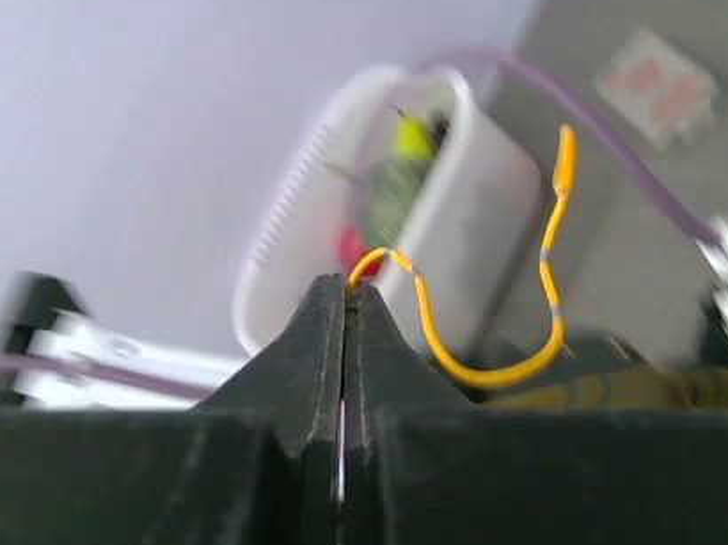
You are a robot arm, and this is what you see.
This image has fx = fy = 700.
> What depth does the camera see point (112, 39) at?
A. 1.414 m
B. 0.341 m
C. 0.694 m
C
> From the camera's point of view, is point (247, 38) or point (727, 355) farther away?
A. point (727, 355)
B. point (247, 38)
B
> Judging by depth only, is point (506, 323) nearer to the viewer than point (348, 80)?
A. No
B. Yes
B
> Let me check the distance from point (112, 39) to point (153, 20).
A. 0.091 m
B. 0.177 m
C. 0.345 m
D. 0.047 m
D
> What is the distance between the camera and point (153, 20)?
A. 0.706 m
B. 0.328 m
C. 1.520 m
A
